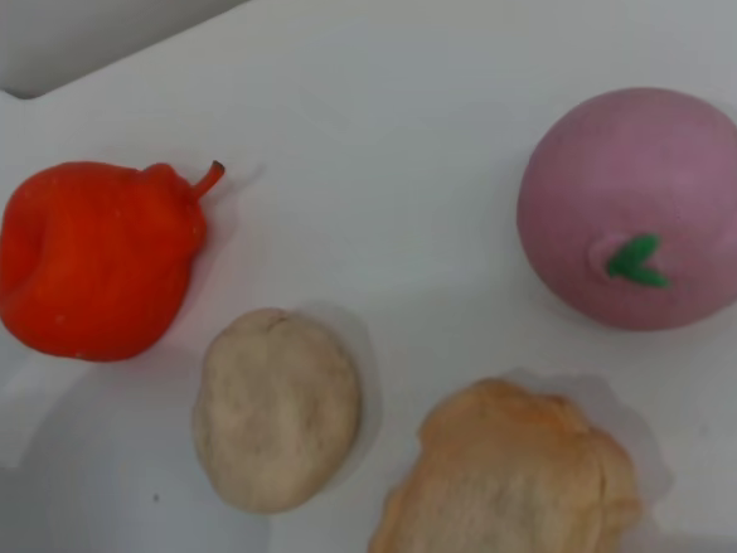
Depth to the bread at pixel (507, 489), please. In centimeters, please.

Its depth is about 17.7 centimeters.

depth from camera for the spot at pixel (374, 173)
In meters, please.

Estimated at 0.289 meters.

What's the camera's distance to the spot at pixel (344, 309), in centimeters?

About 27.7 centimeters from the camera.

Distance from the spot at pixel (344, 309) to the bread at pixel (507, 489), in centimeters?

Around 11.5 centimeters, point to point.

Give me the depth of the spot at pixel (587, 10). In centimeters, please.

Around 26.0 centimeters.

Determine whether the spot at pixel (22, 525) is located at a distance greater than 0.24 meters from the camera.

Yes

